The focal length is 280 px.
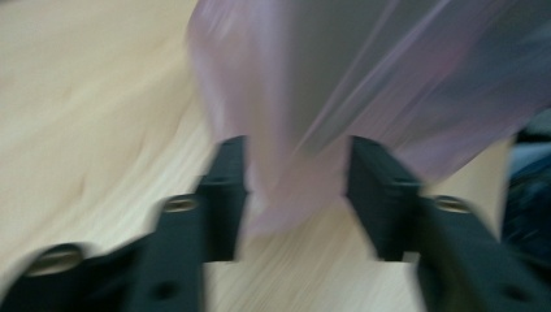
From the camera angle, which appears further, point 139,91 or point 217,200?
point 139,91

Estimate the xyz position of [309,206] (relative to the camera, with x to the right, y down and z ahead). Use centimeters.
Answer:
(2.6, 3.7, 21.1)

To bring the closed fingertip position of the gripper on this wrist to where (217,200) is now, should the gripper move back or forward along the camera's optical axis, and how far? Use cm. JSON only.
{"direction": "back", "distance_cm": 3.4}

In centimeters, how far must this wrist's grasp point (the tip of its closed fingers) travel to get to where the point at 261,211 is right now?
10.0

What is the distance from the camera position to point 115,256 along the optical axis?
6.5 centimetres

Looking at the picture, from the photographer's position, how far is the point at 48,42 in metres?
0.35

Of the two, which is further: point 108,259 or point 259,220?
point 259,220

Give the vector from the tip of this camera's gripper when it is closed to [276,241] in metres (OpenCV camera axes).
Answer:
(-0.009, 0.051, 0.079)

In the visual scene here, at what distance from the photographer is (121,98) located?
0.28 meters

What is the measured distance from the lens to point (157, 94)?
29.1 centimetres

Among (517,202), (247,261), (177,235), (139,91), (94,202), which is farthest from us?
(139,91)

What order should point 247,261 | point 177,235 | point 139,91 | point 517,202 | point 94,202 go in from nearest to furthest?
point 177,235 → point 247,261 → point 94,202 → point 517,202 → point 139,91

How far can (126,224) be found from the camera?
0.638 ft

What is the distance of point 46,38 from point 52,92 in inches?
5.12

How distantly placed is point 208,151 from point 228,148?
149 mm

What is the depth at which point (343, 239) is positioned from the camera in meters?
0.20

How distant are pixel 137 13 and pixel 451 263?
1.614 ft

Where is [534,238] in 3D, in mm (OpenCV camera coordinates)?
(200, 64, 217)

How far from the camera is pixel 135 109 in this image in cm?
27.3

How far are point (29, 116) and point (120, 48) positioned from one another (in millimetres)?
135

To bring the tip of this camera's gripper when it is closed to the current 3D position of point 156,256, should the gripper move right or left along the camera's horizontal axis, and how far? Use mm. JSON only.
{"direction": "left", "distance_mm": 34}

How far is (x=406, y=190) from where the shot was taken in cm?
7.5

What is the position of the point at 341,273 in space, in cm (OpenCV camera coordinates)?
(4.2, 7.5, 18.0)

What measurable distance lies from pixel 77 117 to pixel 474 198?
0.35 m

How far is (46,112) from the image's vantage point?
0.27 metres

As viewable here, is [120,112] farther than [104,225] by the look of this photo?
Yes

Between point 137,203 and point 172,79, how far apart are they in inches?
6.18
